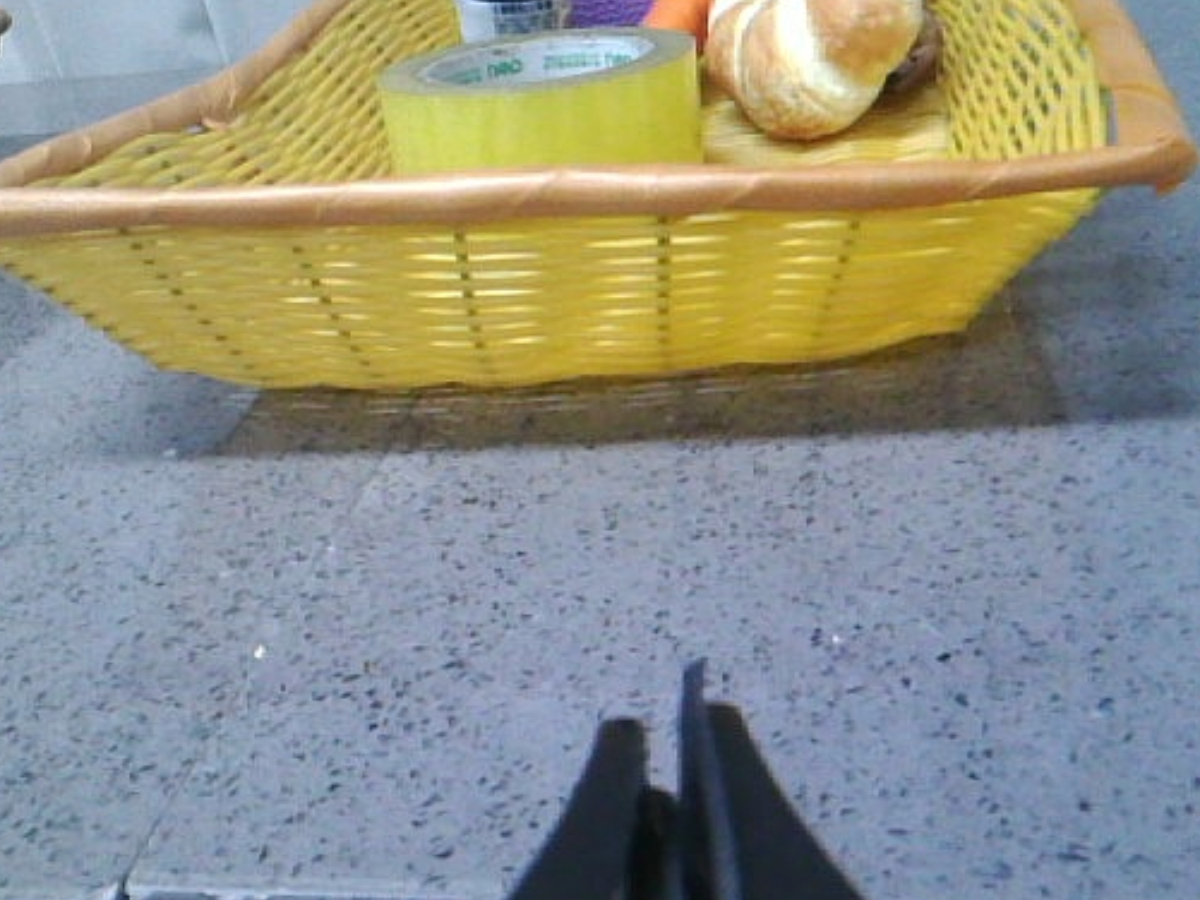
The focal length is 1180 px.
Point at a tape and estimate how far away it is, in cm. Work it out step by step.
Location: (591, 94)
Opposite edges: (382, 107), (696, 93)
Apparent span = √((696 - 382)² + (107 - 93)²) = 314 px
True span ≈ 10.4 cm
Depth = focal length × true span / apparent span = 1180 × 10.4 / 314 = 39.1 cm
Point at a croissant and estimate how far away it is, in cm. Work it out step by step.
Location: (805, 51)
Opposite edges: (709, 36), (918, 36)
Apparent span = 918 - 709 = 209 px
True span ≈ 8.3 cm
Depth = focal length × true span / apparent span = 1180 × 8.3 / 209 = 46.9 cm
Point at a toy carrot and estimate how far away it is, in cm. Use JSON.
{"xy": [682, 6], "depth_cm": 50.5}
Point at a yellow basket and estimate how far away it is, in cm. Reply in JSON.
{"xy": [229, 226], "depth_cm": 26.2}
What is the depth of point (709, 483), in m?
0.278
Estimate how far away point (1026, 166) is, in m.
0.248
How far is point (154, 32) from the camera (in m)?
0.765
